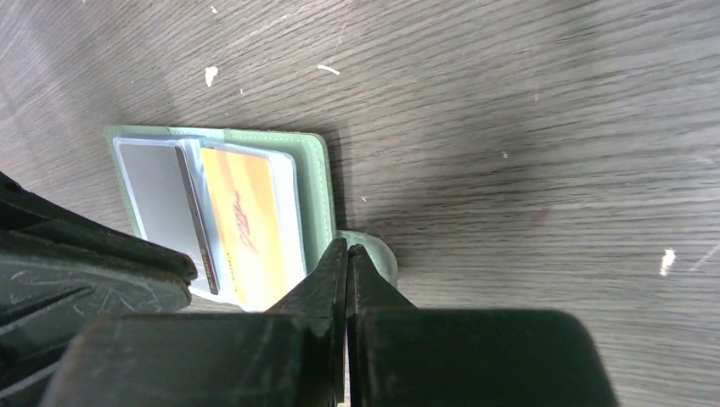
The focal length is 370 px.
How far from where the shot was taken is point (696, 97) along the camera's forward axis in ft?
0.294

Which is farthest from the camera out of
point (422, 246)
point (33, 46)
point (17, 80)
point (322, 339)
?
point (17, 80)

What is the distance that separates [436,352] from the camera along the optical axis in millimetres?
32

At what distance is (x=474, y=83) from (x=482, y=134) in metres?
0.016

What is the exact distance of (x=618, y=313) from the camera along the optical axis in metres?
0.115

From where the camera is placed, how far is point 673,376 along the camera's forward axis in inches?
4.47

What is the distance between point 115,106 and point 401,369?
0.245m

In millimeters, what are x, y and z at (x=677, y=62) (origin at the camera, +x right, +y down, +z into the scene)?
(79, -36, 89)

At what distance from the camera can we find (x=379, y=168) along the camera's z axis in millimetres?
140

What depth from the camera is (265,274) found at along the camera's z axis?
0.174 m

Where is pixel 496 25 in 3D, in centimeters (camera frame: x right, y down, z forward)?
(4.1, -5.3, 10.5)

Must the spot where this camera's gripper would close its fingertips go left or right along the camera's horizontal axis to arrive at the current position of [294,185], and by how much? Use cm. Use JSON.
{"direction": "left", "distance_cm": 2.1}

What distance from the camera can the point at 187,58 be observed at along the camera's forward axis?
0.171 m

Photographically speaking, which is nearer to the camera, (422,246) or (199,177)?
(422,246)

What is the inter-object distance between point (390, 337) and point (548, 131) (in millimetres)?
98

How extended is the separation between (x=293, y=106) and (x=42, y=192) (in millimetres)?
293

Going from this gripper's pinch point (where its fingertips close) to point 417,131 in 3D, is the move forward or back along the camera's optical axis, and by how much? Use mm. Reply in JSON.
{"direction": "back", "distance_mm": 22}

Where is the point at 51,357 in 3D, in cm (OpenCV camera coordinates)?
(-12.1, 5.9, 14.4)

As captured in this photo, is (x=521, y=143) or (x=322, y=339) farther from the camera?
(x=521, y=143)

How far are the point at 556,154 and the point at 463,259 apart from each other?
49 mm

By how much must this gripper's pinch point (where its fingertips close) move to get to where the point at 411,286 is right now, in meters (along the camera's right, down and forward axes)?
(0.026, 0.014, 0.002)

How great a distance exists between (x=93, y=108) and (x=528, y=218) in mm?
252

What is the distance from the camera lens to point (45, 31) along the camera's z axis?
223mm

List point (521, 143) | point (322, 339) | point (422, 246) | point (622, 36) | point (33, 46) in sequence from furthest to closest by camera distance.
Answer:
point (33, 46), point (422, 246), point (521, 143), point (622, 36), point (322, 339)

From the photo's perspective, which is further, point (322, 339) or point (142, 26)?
point (142, 26)

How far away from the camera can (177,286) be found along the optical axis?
6.06 inches

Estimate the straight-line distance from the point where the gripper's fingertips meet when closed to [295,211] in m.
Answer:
0.027
